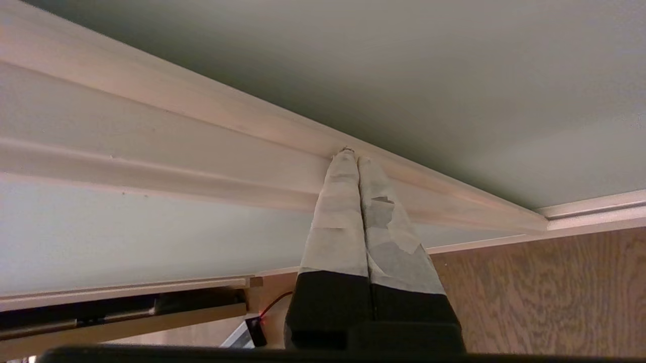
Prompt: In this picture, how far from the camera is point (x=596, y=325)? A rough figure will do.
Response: About 60cm.

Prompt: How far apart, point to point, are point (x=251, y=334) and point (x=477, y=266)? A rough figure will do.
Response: About 79cm.

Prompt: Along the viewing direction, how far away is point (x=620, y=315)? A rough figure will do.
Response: About 58cm.

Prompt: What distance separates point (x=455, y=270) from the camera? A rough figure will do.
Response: About 77cm.

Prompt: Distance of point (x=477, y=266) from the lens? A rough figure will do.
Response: About 74cm.

